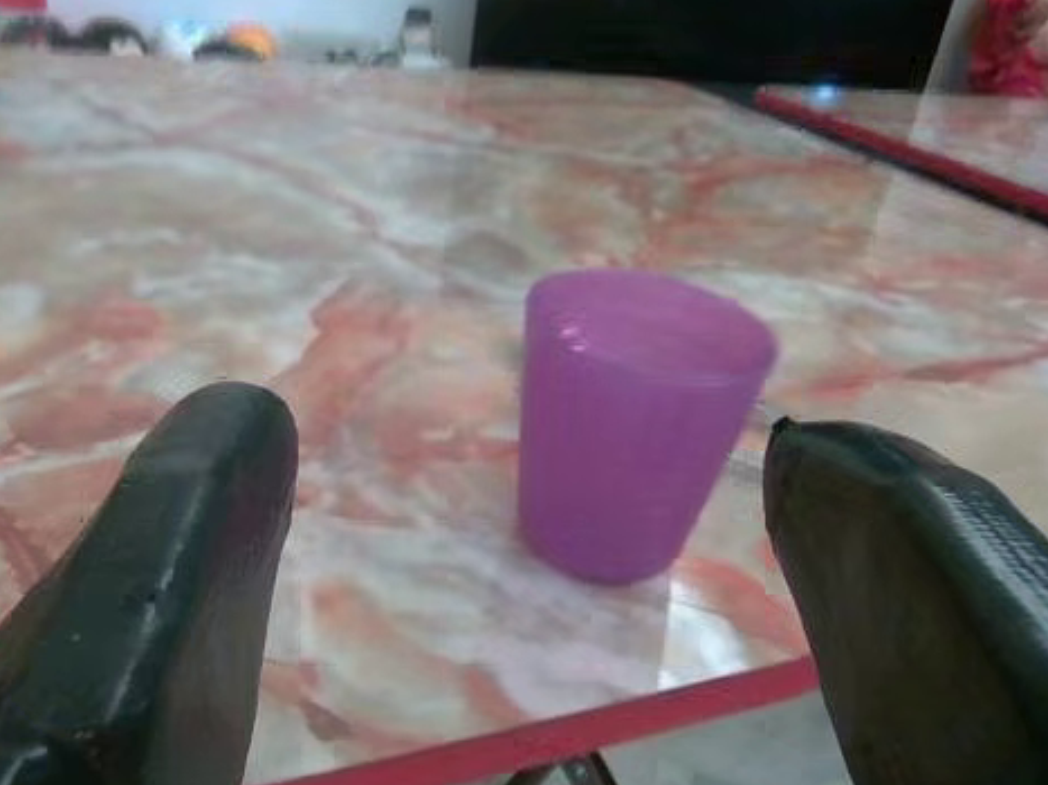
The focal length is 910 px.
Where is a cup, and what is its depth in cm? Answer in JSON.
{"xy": [645, 366], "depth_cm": 23.9}
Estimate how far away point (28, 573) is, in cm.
26.6
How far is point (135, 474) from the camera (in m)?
0.08
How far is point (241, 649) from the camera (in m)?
0.08
